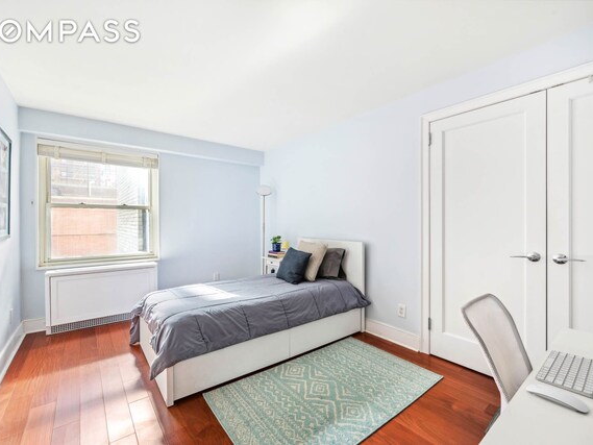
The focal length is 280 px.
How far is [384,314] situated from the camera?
290 cm

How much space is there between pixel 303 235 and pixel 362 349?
1.67 m

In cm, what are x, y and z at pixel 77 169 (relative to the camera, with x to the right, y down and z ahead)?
(-260, -63, 325)

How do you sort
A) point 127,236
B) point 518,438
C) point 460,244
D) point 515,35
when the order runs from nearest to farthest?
point 518,438 < point 515,35 < point 460,244 < point 127,236

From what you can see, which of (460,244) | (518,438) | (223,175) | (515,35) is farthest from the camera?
(223,175)

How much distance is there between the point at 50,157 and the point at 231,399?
322 cm

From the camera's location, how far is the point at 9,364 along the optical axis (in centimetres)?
226

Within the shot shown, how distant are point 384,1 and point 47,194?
12.2 ft

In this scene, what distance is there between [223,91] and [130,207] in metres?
2.07

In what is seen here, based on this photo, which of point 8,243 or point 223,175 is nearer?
point 8,243

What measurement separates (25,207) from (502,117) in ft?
14.8

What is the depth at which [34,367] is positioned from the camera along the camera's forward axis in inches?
88.0

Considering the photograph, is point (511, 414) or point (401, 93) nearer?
point (511, 414)

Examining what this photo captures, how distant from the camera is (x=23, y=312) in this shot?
289 cm

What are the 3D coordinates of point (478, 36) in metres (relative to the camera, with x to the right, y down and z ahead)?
(1.16, -1.18, 1.85)

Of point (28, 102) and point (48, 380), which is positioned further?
point (28, 102)

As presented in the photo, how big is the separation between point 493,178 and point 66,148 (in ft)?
13.9

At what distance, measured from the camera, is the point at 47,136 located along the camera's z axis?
297 centimetres

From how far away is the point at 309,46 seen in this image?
1889 millimetres

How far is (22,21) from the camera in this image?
1.62 meters

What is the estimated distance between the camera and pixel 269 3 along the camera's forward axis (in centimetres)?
152

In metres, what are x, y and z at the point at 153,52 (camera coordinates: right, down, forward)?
(-1.00, -1.18, 1.93)

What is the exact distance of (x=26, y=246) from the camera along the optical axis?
2.93 m
